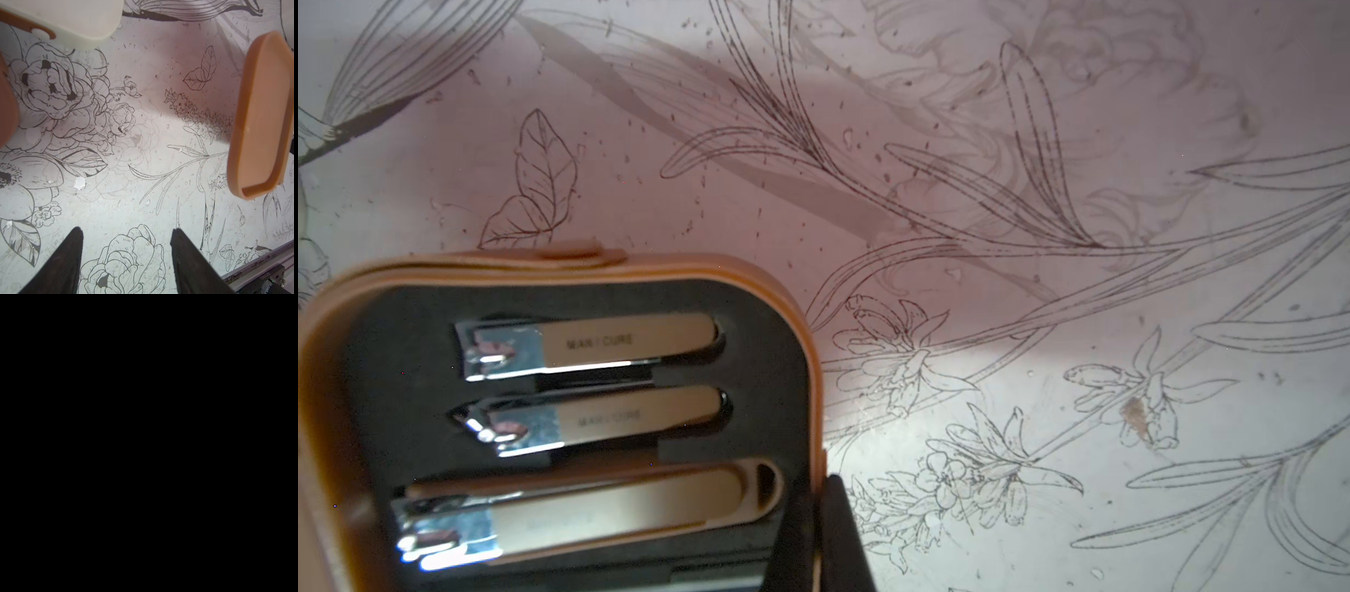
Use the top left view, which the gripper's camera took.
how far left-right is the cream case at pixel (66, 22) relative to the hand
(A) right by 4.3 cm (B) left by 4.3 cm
(B) left by 4.3 cm
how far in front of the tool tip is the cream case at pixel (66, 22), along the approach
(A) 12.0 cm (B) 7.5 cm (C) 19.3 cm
(B) 7.5 cm
